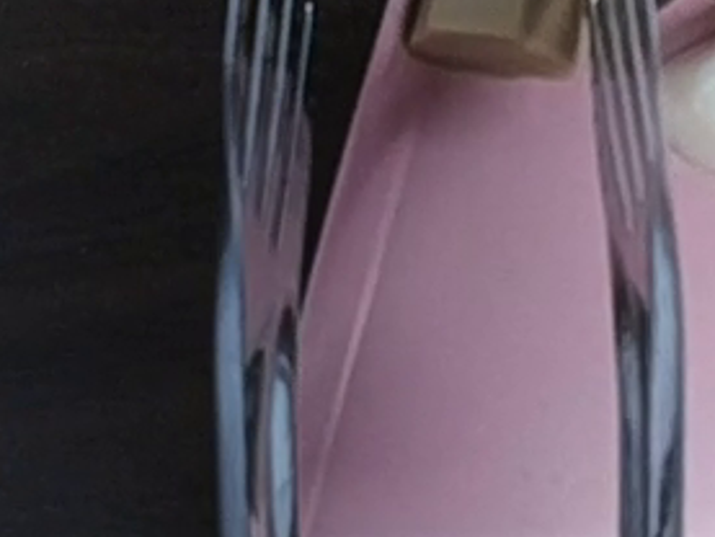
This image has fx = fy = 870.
What's nearer the camera in this picture, the surface at <447, 50> or the surface at <143, 481>?
surface at <447, 50>
Checking: how far is the surface at <447, 50> from the surface at <143, 481> in inches? Leave out the unit.
3.7
Quick one: depth of the surface at <94, 484> in inches? Leave out the unit.
6.2
